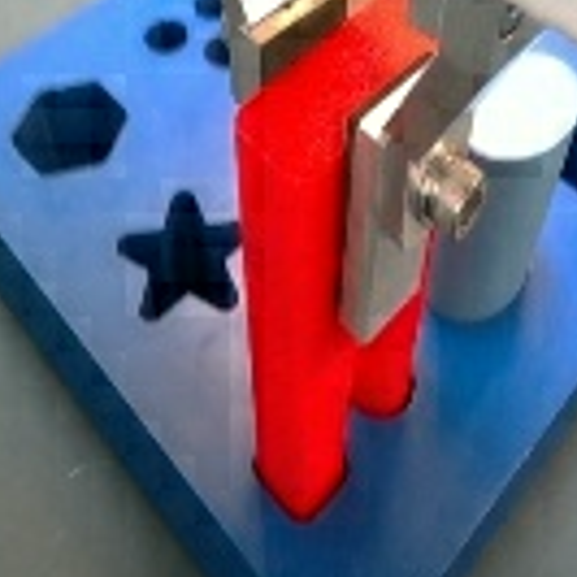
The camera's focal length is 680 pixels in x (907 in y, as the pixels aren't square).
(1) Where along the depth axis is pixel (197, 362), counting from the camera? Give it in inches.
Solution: Approximately 8.2in
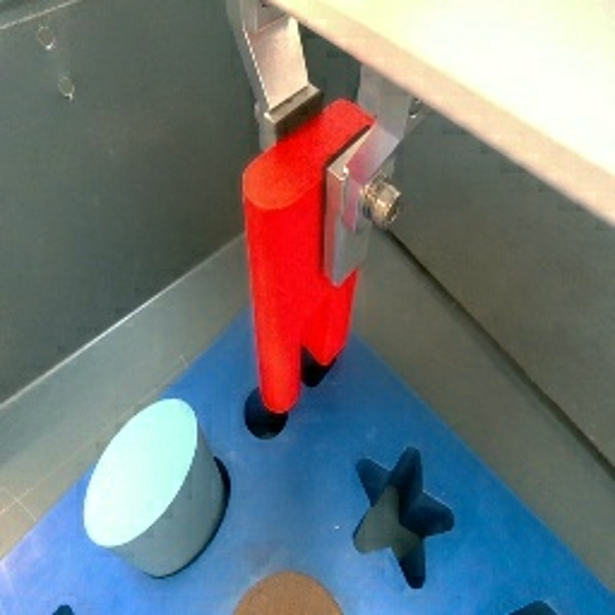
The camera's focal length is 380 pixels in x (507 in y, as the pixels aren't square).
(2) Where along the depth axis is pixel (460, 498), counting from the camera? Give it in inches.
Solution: Approximately 6.7in
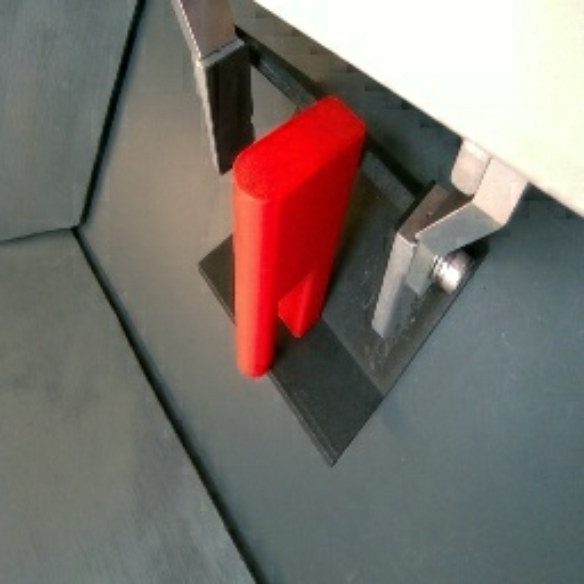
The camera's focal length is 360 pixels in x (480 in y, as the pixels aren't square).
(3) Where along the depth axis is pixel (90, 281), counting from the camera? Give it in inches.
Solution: Approximately 13.6in
